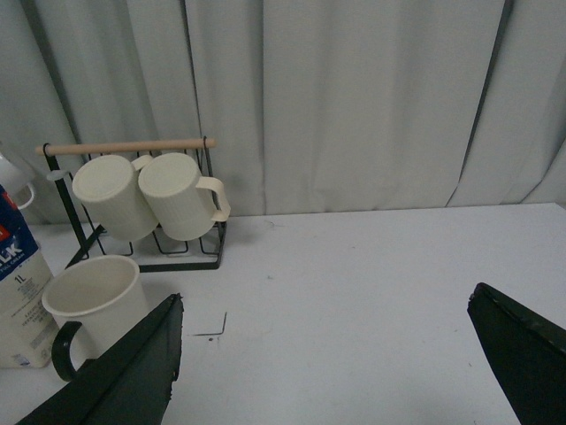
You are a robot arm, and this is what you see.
Checking: how far is the cup at <93, 296> from my camera right now? [centimetres] Digits only.

41.3

Please report the distance between the lens and point <394, 49>. [centimetres] Digits only.

48.2

Judging by depth only, is point <416, 36> nearer to the viewer than point <14, 272>?

No

depth from camera for point <321, 206>
[centimetres] Digits only.

65.5

Relative to the camera, is point <498, 331> nearer than point <523, 96>?

Yes

Give the depth of point <265, 96> relative to the camera. [centimetres] Digits only.

51.4

Say how far the cup at <93, 296> is from point <265, 96>. [centimetres] Digits only.

35.0

